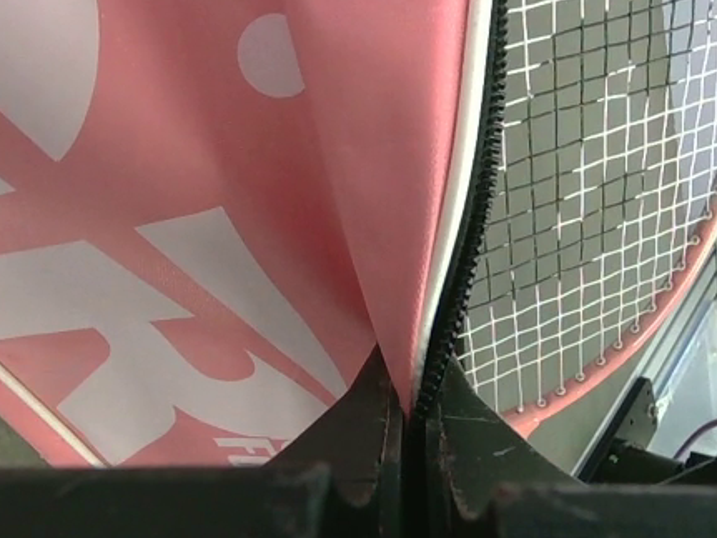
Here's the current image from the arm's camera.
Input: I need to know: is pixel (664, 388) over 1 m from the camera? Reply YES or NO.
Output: NO
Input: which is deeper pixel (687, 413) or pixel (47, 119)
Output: pixel (687, 413)
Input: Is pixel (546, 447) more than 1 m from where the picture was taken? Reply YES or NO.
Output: NO
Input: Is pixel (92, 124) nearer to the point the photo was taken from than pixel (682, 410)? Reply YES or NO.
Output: YES
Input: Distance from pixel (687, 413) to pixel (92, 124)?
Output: 0.715 m
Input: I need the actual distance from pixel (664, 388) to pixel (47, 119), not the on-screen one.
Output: 0.630 m
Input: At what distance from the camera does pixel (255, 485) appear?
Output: 0.035 m
